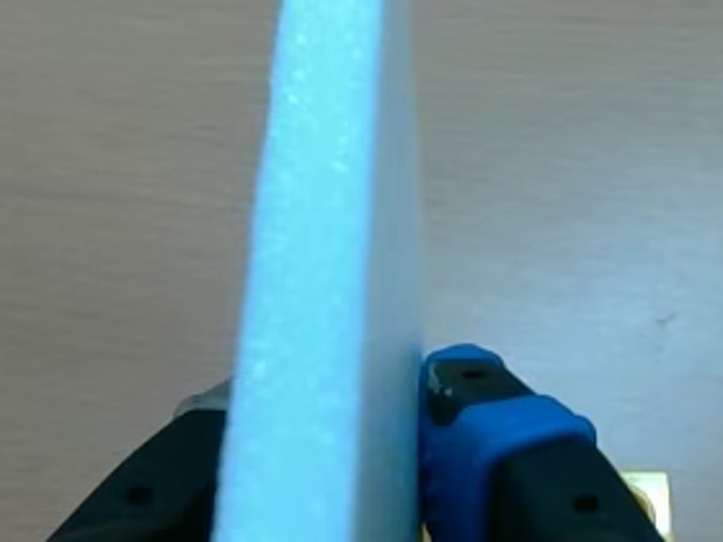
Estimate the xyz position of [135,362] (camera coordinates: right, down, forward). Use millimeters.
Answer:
(-36, 15, 170)

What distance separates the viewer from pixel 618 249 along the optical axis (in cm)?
18.0

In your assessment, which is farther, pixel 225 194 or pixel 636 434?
pixel 225 194

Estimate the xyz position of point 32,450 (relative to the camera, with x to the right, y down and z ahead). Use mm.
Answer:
(-51, 28, 162)

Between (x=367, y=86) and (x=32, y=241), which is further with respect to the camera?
(x=32, y=241)

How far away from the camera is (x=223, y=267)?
0.585 ft

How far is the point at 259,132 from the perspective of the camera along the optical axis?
0.192 metres

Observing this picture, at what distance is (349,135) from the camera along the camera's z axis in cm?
7.7

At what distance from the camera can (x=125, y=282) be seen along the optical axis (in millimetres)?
177

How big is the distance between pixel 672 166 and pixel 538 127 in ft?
0.087

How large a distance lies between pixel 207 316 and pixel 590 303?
6.5 cm

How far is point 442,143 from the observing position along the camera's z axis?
0.191m

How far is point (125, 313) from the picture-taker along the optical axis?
0.174 m

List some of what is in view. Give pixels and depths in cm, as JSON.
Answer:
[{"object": "white foam board", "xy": [324, 261], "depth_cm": 7.2}]

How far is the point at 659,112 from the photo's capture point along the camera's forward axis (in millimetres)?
195

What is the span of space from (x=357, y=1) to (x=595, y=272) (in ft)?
0.348

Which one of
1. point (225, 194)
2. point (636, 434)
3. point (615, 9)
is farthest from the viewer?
point (615, 9)

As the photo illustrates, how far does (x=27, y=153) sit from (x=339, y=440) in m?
0.139
